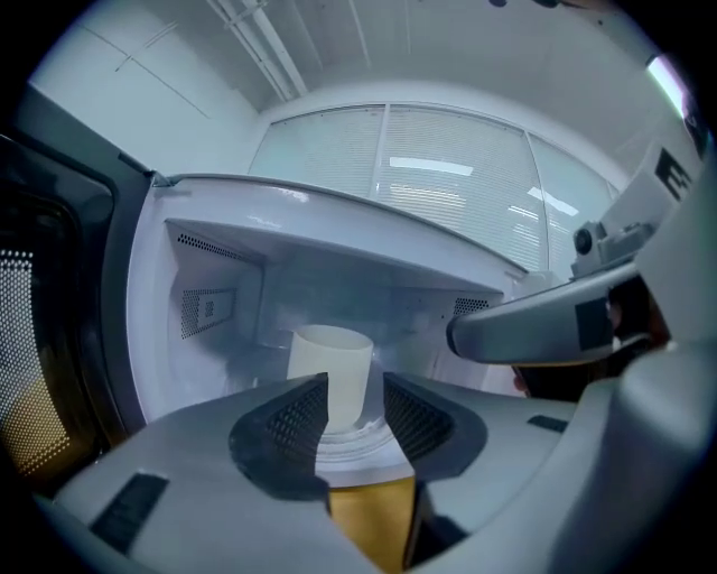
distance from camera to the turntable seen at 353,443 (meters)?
It's 0.136 m away.
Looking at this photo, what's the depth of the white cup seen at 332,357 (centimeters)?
13.7 cm from the camera.
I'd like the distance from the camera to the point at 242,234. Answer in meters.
Depth: 0.100 m.
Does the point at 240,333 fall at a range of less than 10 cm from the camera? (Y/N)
N.
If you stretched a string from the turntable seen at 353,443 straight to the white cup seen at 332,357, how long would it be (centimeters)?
Estimated: 10.1 cm.
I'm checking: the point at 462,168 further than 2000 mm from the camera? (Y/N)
N.
